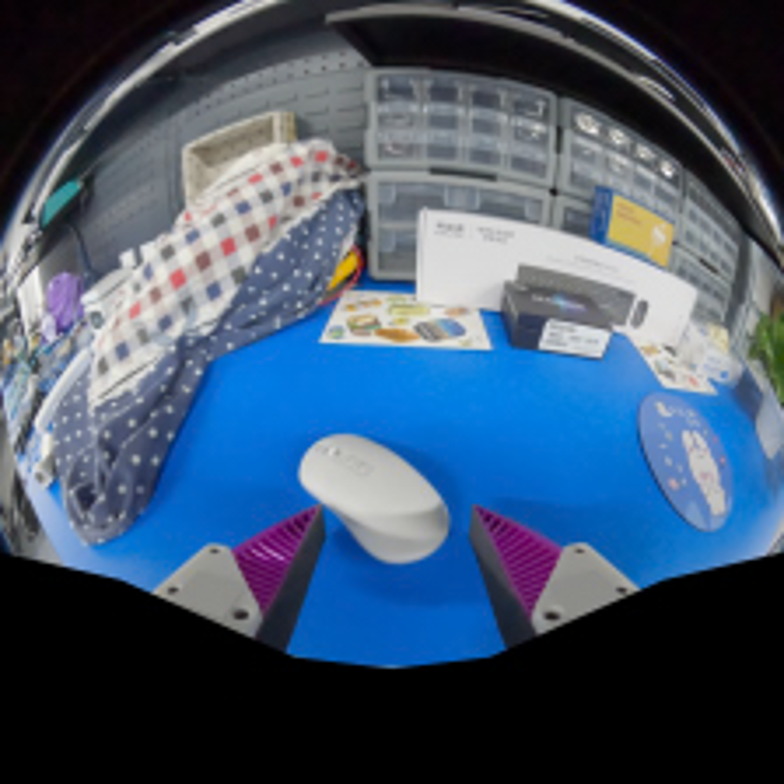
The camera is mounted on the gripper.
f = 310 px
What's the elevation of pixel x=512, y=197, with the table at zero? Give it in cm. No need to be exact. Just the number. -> 17
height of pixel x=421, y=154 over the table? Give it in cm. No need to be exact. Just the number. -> 22
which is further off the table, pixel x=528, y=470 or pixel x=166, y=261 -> pixel x=166, y=261
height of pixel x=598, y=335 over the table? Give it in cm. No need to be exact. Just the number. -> 4
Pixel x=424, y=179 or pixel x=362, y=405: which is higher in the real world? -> pixel x=424, y=179
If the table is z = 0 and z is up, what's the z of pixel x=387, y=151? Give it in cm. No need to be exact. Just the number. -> 23
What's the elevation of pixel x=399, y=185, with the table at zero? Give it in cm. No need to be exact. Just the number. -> 17
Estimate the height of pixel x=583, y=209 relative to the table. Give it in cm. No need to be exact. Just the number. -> 18
